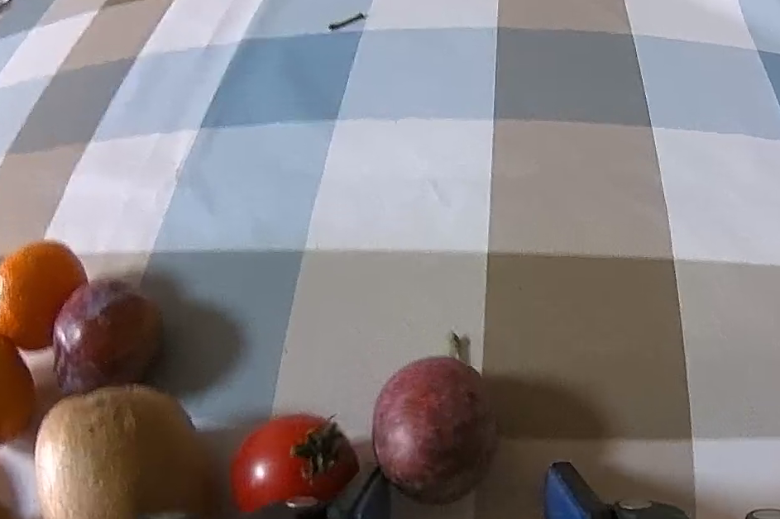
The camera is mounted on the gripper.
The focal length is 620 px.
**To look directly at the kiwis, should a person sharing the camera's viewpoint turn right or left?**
Left

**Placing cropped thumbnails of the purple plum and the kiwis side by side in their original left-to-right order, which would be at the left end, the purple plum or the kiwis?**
The kiwis

